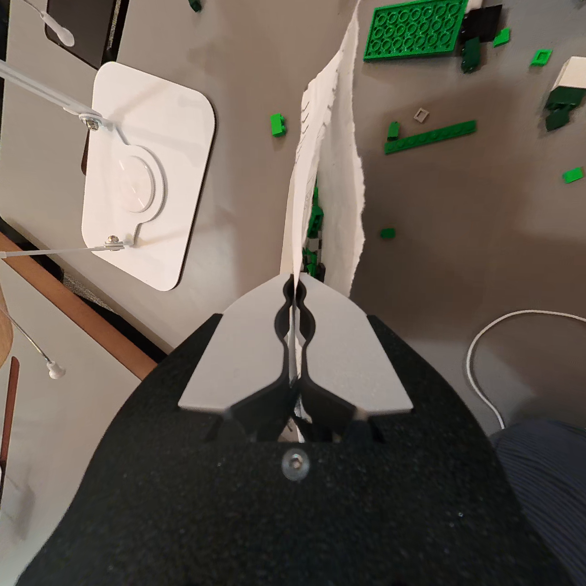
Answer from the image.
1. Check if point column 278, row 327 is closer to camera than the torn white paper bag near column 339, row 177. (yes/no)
yes
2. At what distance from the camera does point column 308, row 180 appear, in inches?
It's roughly 4.3 in from the lens.
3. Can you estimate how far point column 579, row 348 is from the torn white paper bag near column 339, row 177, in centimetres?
Approximately 24.5 cm.
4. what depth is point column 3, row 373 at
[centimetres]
I'd estimate 41.4 cm.
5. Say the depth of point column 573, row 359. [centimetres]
Roughly 20.1 cm.
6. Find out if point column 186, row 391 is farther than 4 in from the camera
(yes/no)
no
